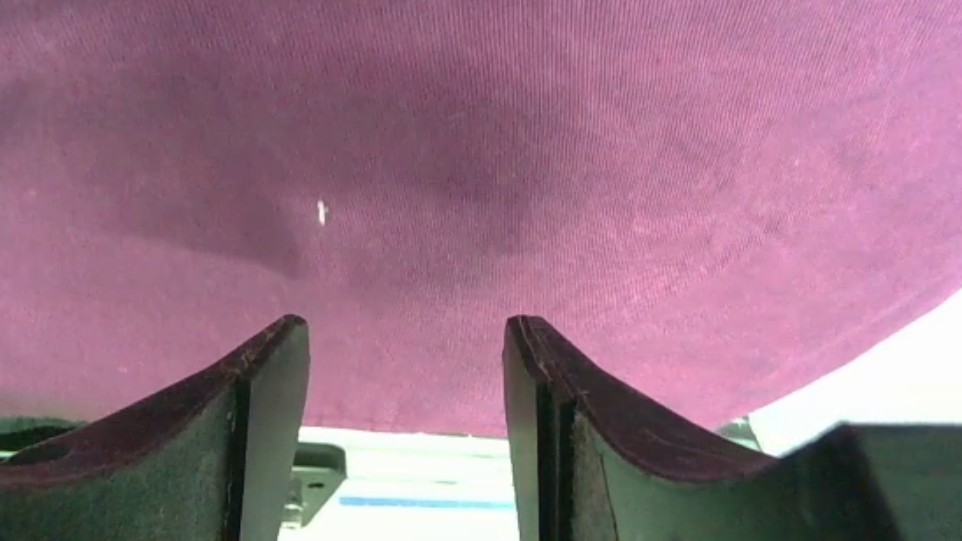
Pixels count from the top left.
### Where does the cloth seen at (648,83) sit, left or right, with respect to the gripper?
right

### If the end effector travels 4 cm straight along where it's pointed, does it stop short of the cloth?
no

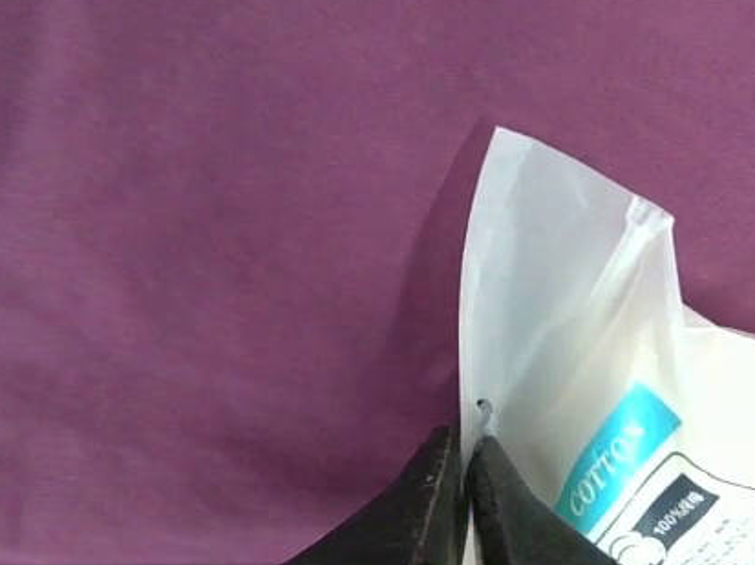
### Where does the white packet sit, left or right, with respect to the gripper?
right

